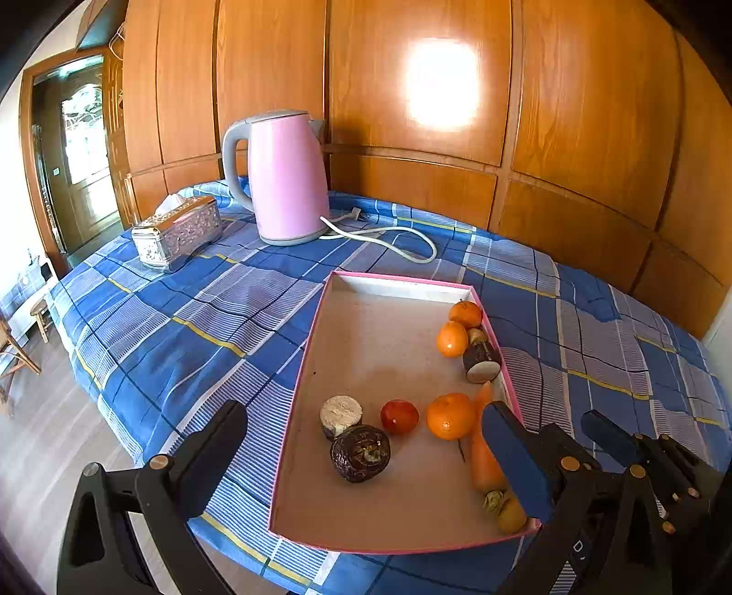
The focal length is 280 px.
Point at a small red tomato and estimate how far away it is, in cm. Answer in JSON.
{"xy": [400, 416], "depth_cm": 21.1}
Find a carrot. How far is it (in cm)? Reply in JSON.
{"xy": [486, 473], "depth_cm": 16.8}
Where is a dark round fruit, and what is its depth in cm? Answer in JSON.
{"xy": [359, 451], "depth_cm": 17.6}
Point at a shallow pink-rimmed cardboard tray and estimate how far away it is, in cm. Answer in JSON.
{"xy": [372, 350], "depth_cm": 29.3}
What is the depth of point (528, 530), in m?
0.130
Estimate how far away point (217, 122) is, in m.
0.591
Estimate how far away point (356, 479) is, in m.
0.173
